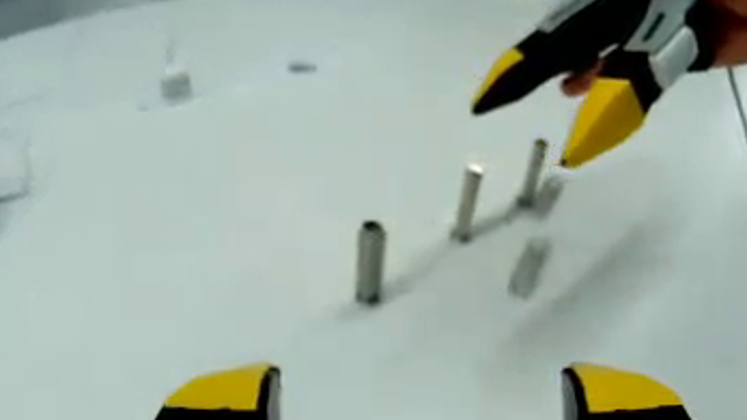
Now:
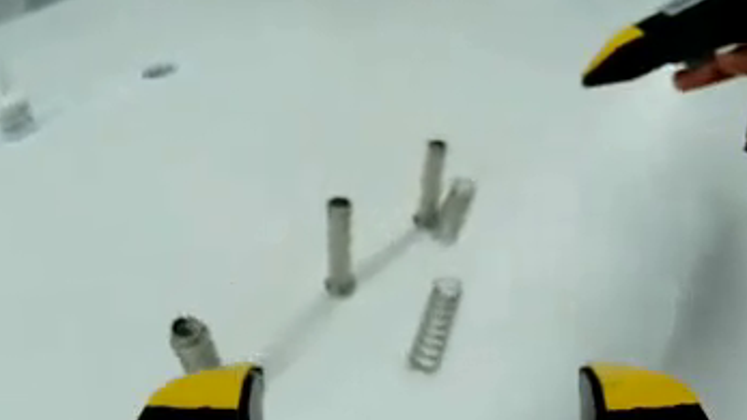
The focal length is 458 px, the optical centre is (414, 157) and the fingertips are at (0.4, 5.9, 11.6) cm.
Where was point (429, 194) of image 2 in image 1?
[530, 181]
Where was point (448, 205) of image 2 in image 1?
[544, 191]
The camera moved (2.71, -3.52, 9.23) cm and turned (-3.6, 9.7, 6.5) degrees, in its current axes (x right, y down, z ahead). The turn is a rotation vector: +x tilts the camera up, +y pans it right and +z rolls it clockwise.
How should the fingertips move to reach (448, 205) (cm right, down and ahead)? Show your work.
In image 1: (544, 191)
Lens distortion: small
Corrected for the turn = (544, 191) rotated by (3.6, -9.7, -6.5) degrees = (465, 151)
Shift in y = 151 - 205 = -54 px
Pixels from centre = 151 - 157 = -6 px
Depth = (focal length * move down - pixels from centre * move ahead) / shift = (458 * (-3.52) - (-6) * 9.23) / (-54) = (-1612.16 - (-55.38)) / (-54) = -1556.78 / (-54) = 28.8 cm
Right of the camera = (x - centre x) * depth / focal length = (448 - 414) * 28.8 / 458 = 2.1 cm
Down from the camera = (y - centre y) * depth / focal length = (205 - 157) * 28.8 / 458 = 3.0 cm
Offset = (right, down, depth) - fingertips = (2.1, 3.0, 28.8) - (0.4, 5.9, 11.6) = (1.7, -2.9, 17.2) cm
Between the fingers? no
